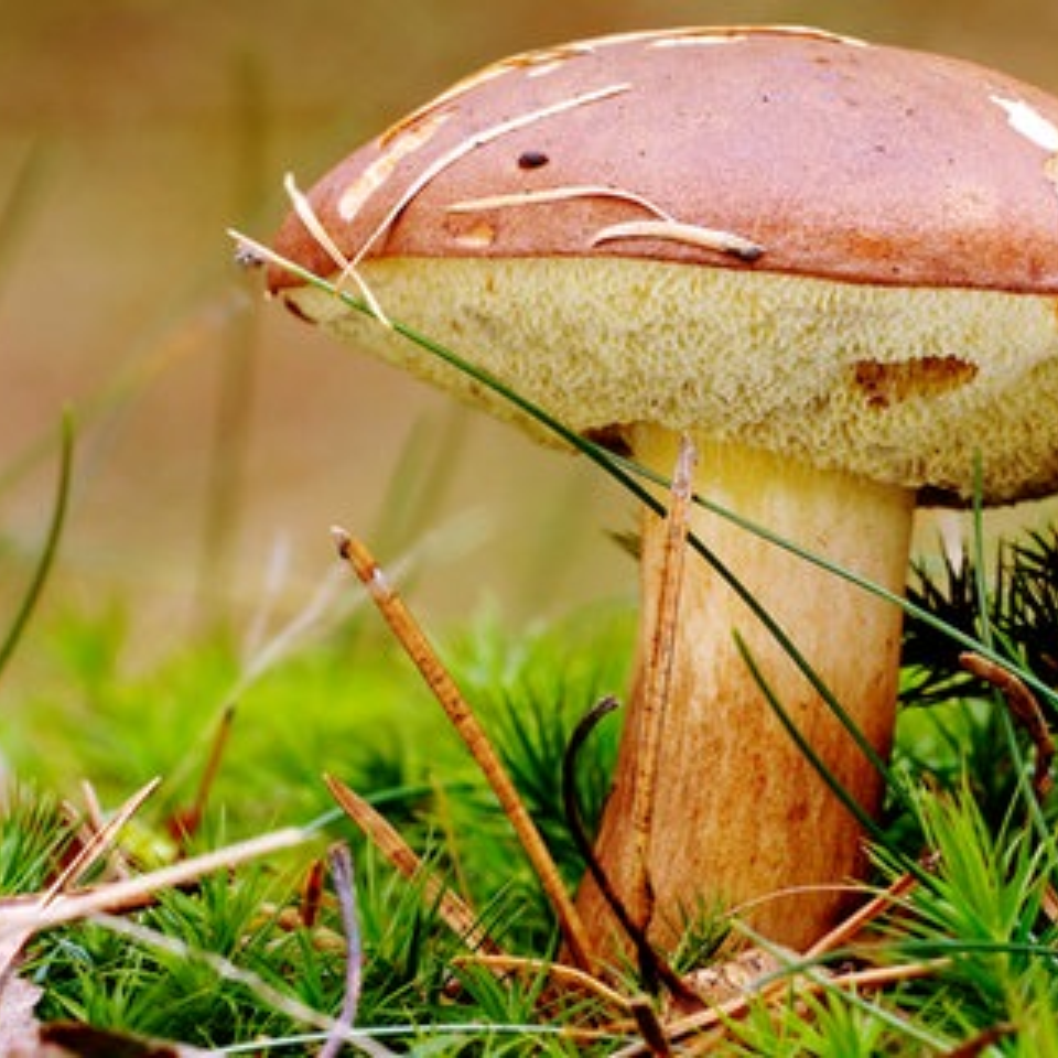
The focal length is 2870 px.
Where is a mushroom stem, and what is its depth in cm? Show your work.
Pixel: (725, 712)
Endpoints: (672, 943), (805, 467)
Span in pixels = √((805 - 672)² + (943 - 467)²) = 494 px
Actual span ≈ 5.2 cm
Depth = focal length × actual span / span in pixels = 2870 × 5.2 / 494 = 30.2 cm
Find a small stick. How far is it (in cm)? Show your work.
Pixel: (471, 738)
Endpoints: (342, 530), (593, 963)
Span in pixels = √((593 - 342)² + (963 - 530)²) = 500 px
Actual span ≈ 4.7 cm
Depth = focal length × actual span / span in pixels = 2870 × 4.7 / 500 = 27.0 cm
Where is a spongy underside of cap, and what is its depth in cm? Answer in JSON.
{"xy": [831, 365], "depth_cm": 27.8}
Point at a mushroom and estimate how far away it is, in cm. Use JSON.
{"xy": [824, 375], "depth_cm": 28.0}
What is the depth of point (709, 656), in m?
0.306
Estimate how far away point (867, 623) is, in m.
0.308
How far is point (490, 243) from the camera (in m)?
0.263
